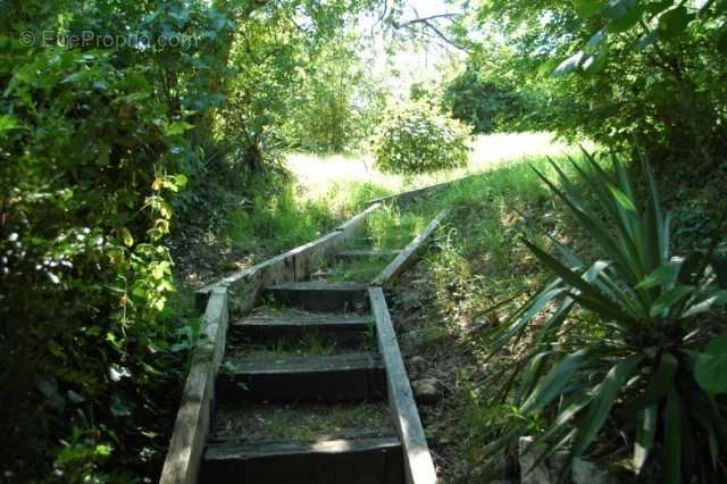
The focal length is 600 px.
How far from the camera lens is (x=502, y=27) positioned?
18.2 feet

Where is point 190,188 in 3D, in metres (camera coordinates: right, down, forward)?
(-1.61, -0.50, 5.55)

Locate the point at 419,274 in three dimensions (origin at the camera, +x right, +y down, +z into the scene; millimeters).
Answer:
(447, 257, 4746)

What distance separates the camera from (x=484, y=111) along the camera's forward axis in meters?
20.3

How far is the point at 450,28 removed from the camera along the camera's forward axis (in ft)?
37.9

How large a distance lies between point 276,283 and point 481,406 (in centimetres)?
244

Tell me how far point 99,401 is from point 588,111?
3.30m

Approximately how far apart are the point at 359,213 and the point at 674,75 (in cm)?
450

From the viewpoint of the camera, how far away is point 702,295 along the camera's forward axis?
7.03 feet

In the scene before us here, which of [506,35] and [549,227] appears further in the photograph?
[506,35]

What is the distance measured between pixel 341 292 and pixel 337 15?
5.78 metres

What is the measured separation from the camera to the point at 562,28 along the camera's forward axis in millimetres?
4129

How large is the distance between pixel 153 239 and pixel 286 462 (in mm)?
1184

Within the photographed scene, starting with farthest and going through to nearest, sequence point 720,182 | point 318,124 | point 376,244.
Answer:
point 318,124
point 376,244
point 720,182

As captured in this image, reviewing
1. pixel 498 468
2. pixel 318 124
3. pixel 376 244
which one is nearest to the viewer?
pixel 498 468

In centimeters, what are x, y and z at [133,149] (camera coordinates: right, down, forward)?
(-84, -34, 218)

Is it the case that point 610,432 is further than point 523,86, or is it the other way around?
point 523,86

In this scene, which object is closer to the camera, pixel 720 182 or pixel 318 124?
pixel 720 182

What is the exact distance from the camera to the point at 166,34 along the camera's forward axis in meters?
4.03

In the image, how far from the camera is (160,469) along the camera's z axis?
2.41 m

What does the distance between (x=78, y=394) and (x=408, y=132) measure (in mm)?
9366

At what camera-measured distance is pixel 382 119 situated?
1188 centimetres

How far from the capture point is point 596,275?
220 centimetres
